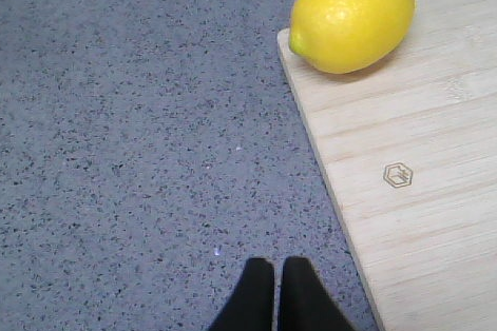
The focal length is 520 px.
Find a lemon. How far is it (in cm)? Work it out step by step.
Location: (354, 13)
Edge pixels: (291, 16), (412, 16)
Span in the image = 412 − 291 = 121 px
True span ≈ 7.5 cm
Distance from the camera = focal length × true span / span in the image = 520 × 7.5 / 121 = 32.2 cm
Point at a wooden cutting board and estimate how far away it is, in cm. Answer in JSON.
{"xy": [478, 224], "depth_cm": 28.9}
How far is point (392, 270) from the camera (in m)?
0.277
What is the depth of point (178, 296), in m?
0.293
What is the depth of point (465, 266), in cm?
27.6
